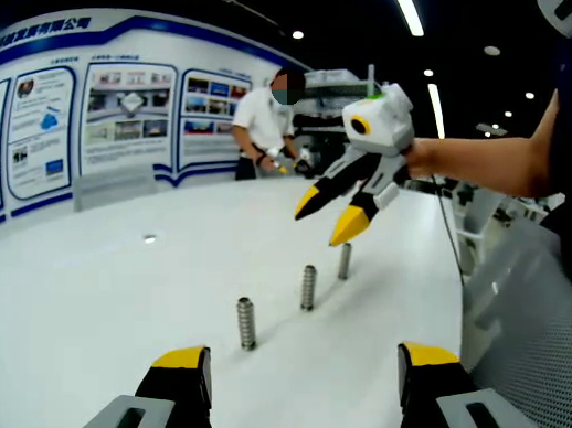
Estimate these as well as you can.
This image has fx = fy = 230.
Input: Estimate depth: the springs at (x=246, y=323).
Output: 190 millimetres
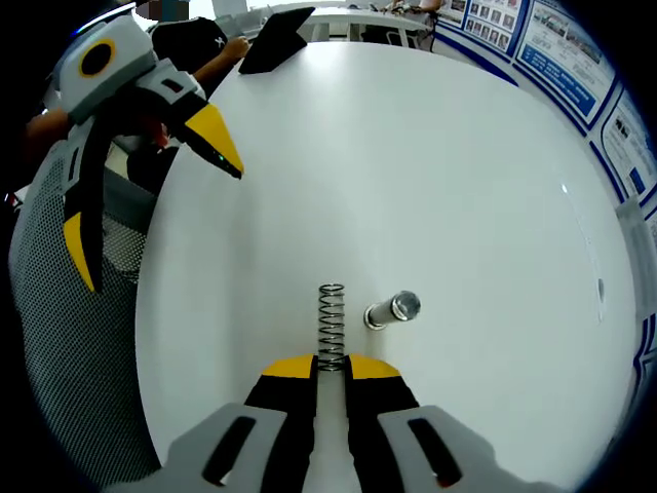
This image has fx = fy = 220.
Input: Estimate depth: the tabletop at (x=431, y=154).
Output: 183 millimetres
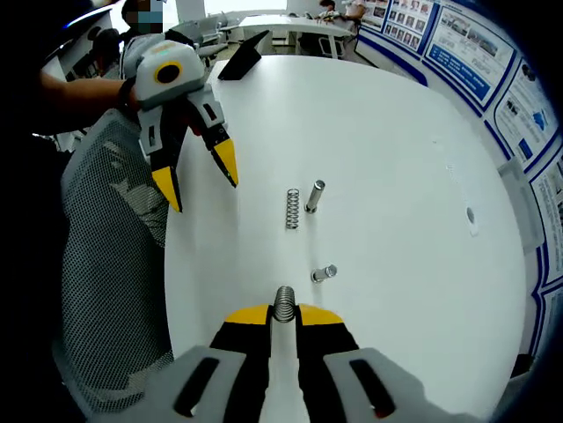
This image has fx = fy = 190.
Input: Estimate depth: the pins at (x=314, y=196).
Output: 209 millimetres
